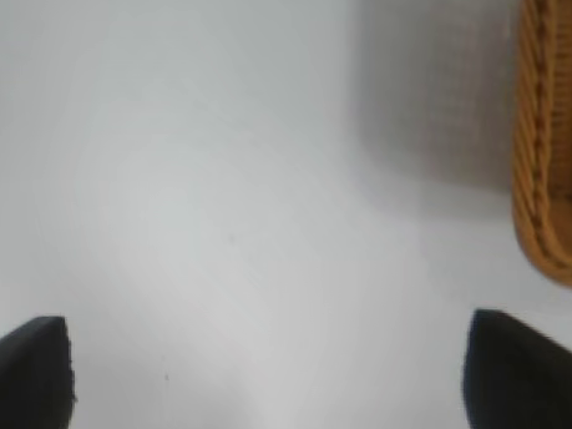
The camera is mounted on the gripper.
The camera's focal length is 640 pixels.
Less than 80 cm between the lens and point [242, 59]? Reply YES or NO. YES
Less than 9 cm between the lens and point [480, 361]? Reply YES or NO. NO
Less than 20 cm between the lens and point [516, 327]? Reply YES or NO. YES
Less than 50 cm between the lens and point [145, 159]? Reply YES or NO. YES
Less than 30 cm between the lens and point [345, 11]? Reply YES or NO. NO
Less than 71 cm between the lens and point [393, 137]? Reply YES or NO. YES
